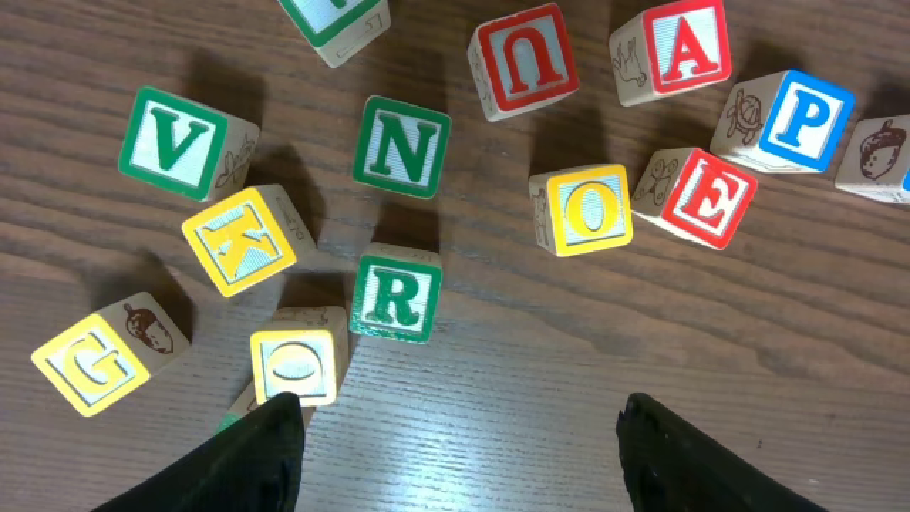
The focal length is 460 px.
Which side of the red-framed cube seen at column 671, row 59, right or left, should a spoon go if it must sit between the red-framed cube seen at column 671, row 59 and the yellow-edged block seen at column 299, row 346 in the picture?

left

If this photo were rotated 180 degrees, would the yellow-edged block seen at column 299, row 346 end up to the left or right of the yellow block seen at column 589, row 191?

right

